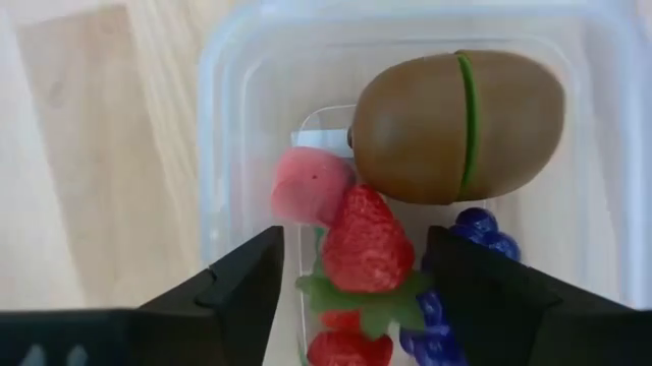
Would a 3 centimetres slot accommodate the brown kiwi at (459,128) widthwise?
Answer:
no
